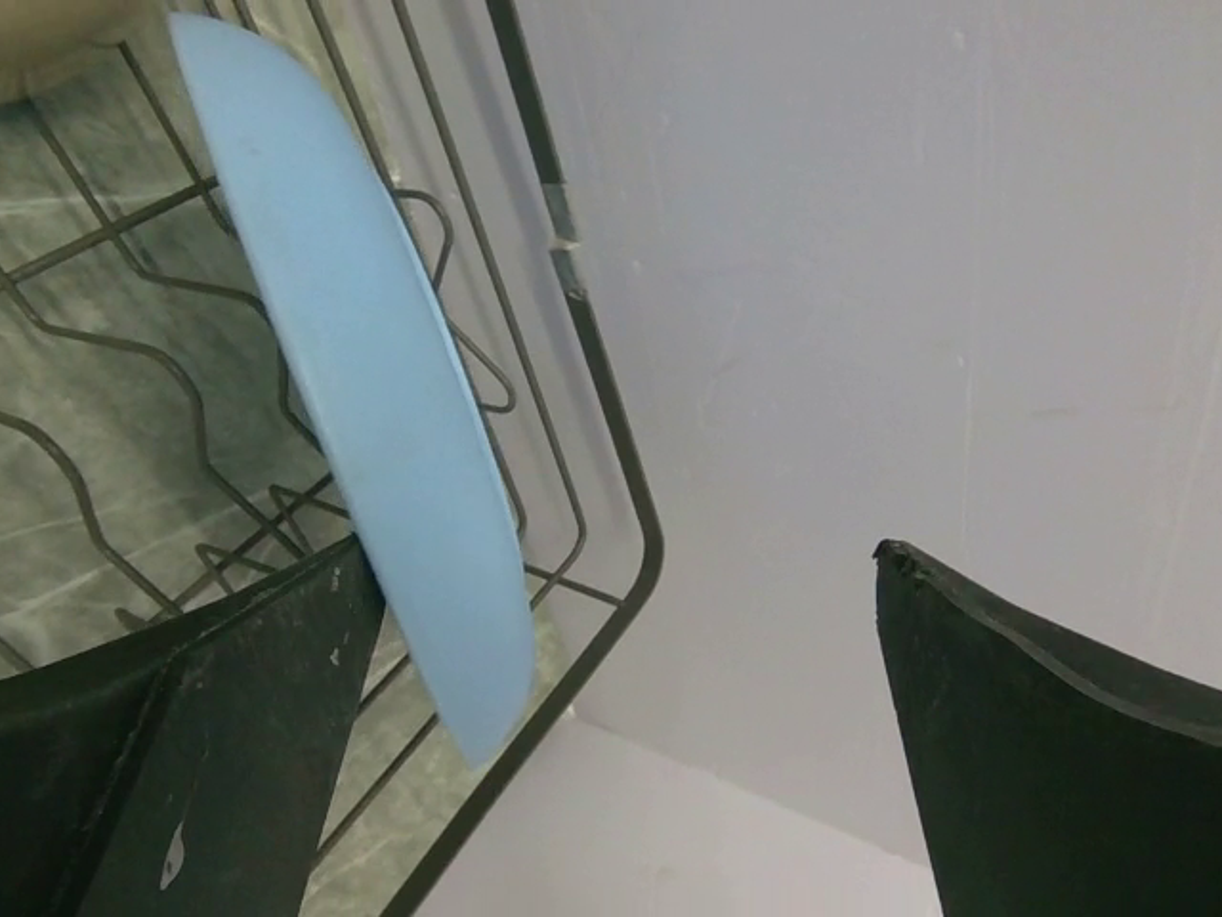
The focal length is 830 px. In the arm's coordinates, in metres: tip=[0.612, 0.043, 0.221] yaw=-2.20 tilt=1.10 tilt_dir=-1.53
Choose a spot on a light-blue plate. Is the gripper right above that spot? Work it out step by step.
Light-blue plate: pixel (340, 276)
Spot straight below the gripper: (96, 414)
Error right in the image: about -0.033 m (measured in the arm's xy plane; from this camera angle, the point appears right of the landing spot)
Error up in the image: about 0.051 m
Image right, in the arm's axes = (cos(yaw), sin(yaw)) = (cos(-2.20), sin(-2.20)) = (-0.589, -0.808)
Image up, in the arm's axes = (-sin(yaw), cos(yaw)) = (0.808, -0.589)
Move = error right * image right + error up * image up = -0.033 * (-0.589, -0.808) + 0.051 * (0.808, -0.589) = (0.061, -0.003) m
Target = tip + move = (0.612, 0.043) + (0.061, -0.003) = (0.673, 0.040) m
Length of the move = sqrt(0.061^2 + (-0.003)^2) = 0.061 m
Lined up (within 0.02 m)? 0.061 >= 0.02, so no
